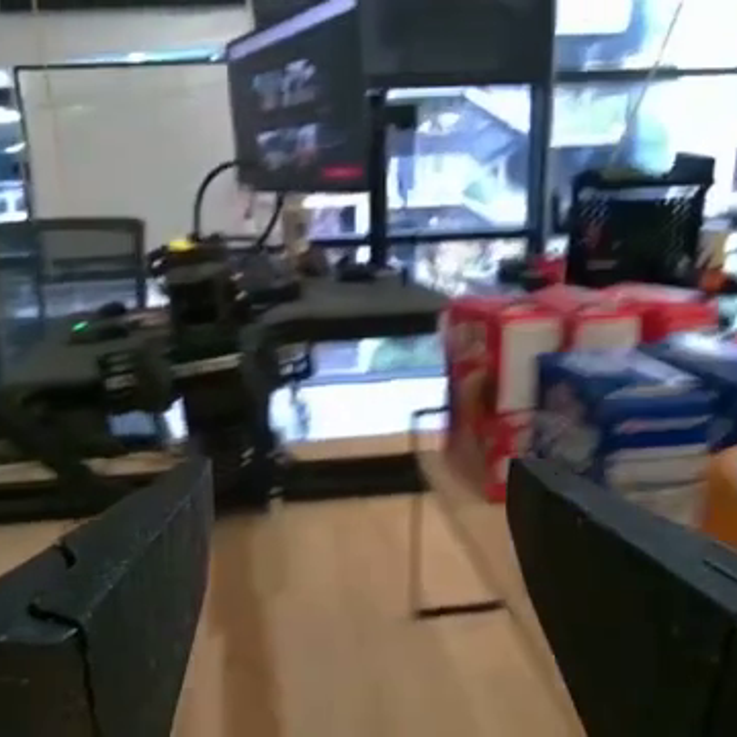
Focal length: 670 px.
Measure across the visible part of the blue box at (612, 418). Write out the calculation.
Real size ≈ 7.5 cm
Endpoints: (535, 413), (708, 426)
Size in pixels = √((708 − 535)² + (426 − 413)²) = 173 px
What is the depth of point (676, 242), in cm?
229.1
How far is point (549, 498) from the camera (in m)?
0.09
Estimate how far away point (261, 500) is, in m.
0.76
